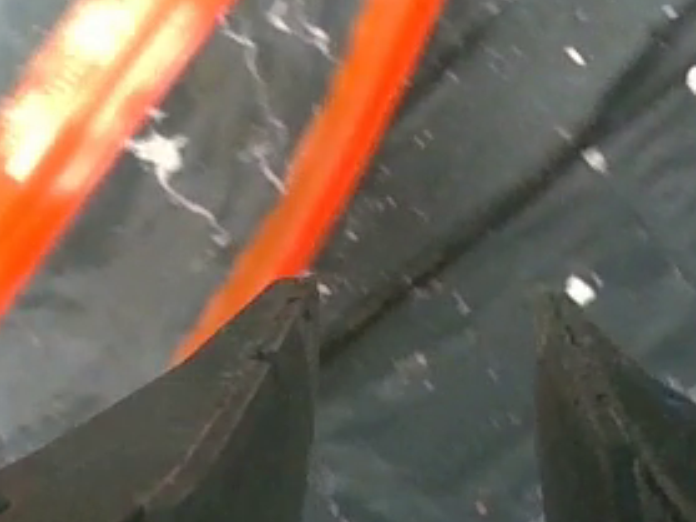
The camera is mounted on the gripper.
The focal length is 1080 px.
Tell me the depth offset from the spot at pixel 662,403 to the spot at pixel 525,463.
A) 0.081m B) 0.150m C) 0.278m D) 0.515m
B
Looking at this photo, is the spot at pixel 637,470 farther from the camera than the spot at pixel 677,111?
A) Yes B) No
B
Guess how far the spot at pixel 93,403 is from the lens.
A) 0.390m B) 0.250m
B
Could you estimate how far the spot at pixel 283,158 is from the camera?
A) 0.474m B) 0.226m C) 2.077m D) 0.992m
B
How far does the spot at pixel 283,76 lie from the point of view of this shot?
A) 0.359m B) 0.134m C) 0.219m D) 0.081m
C
How far is the spot at pixel 283,76 from the spot at pixel 93,403?
A) 0.088m B) 0.124m
A
